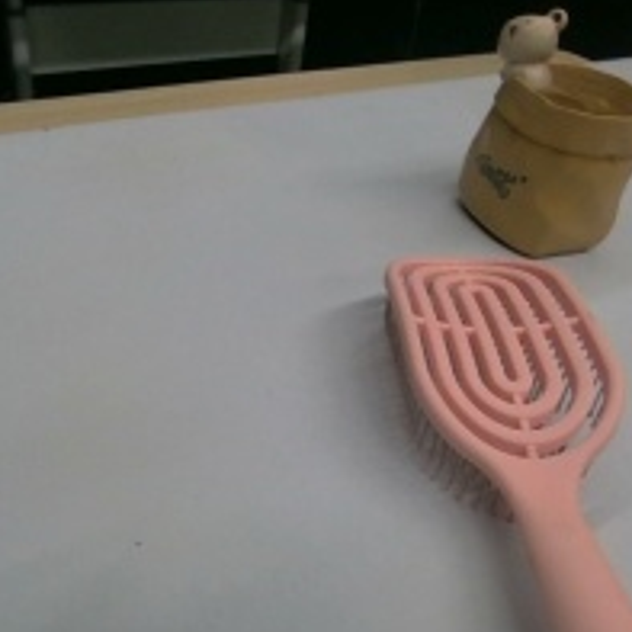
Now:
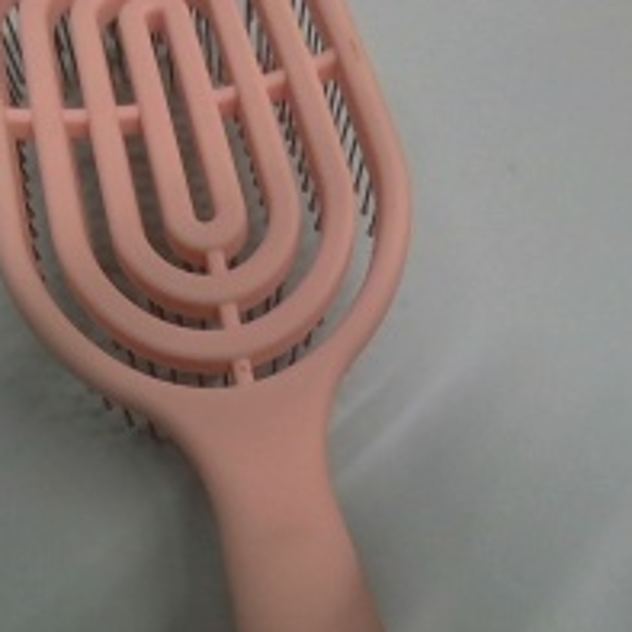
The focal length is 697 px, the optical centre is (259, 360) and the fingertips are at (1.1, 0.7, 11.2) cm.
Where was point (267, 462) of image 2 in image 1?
[548, 496]
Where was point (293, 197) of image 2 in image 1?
[558, 377]
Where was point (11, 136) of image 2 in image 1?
[417, 327]
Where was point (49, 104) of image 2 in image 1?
[431, 318]
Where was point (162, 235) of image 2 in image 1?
[489, 383]
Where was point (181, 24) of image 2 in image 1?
[491, 297]
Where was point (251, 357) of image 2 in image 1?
[537, 446]
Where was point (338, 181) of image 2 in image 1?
[583, 373]
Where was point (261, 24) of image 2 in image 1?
[535, 302]
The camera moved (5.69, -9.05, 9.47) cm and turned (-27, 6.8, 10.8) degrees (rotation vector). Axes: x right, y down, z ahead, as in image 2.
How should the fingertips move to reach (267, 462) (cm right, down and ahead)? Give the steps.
In image 1: (548, 496)
Lens distortion: small
Without the rotation = (548, 496) rotated by (27, -6.8, -10.8) degrees = (452, 114)
Shift in y = 114 - 462 = -348 px
Pixels from centre = 114 - 360 = -246 px
Depth = (focal length * move down - pixels from centre * move ahead) / shift = (697 * (-9.05) - (-246) * 9.47) / (-348) = (-6307.85 - (-2329.62)) / (-348) = -3978.23 / (-348) = 11.4 cm
Right of the camera = (x - centre x) * depth / focal length = (267 - 259) * 11.4 / 697 = 0.1 cm
Down from the camera = (y - centre y) * depth / focal length = (462 - 360) * 11.4 / 697 = 1.7 cm
Offset = (right, down, depth) - fingertips = (0.1, 1.7, 11.4) - (1.1, 0.7, 11.2) = (-1.0, 1.0, 0.2) cm
Between the fingers? maybe
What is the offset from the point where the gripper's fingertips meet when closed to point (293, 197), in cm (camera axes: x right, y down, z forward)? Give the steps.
In image 1: (558, 377)
Lens distortion: small
Without the rotation = (558, 377) rotated by (27, -6.8, -10.8) degrees = (459, -22)
Shift in y = -22 - 197 = -219 px
Pixels from centre = -22 - 360 = -382 px
Depth = (focal length * move down - pixels from centre * move ahead) / shift = (697 * (-9.05) - (-382) * 9.47) / (-219) = (-6307.85 - (-3617.54)) / (-219) = -2690.31 / (-219) = 12.3 cm
Right of the camera = (x - centre x) * depth / focal length = (293 - 259) * 12.3 / 697 = 0.6 cm
Down from the camera = (y - centre y) * depth / focal length = (197 - 360) * 12.3 / 697 = -2.9 cm
Offset = (right, down, depth) - fingertips = (0.6, -2.9, 12.3) - (1.1, 0.7, 11.2) = (-0.5, -3.6, 1.1) cm
Between the fingers? no
